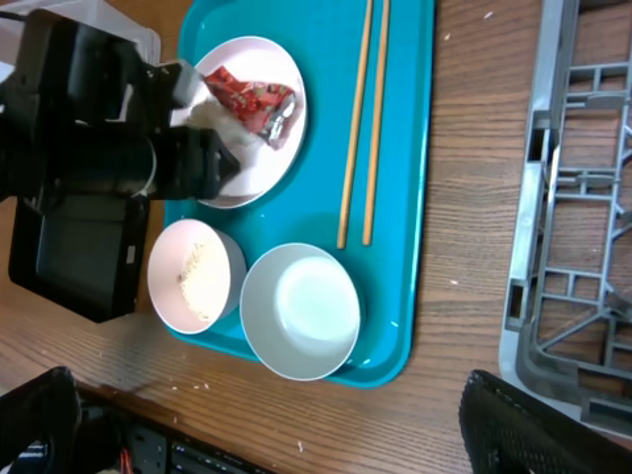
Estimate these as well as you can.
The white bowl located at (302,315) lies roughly 329 millimetres from the fingertips.
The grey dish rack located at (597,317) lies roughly 295 millimetres from the fingertips.
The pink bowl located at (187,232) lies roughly 400 millimetres from the fingertips.
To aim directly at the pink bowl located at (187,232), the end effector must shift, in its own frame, down.
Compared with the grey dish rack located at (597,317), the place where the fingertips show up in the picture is lower.
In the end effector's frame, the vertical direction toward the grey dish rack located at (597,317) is down.
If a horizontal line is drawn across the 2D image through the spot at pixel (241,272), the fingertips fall below it.
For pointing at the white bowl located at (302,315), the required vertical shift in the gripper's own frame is down.
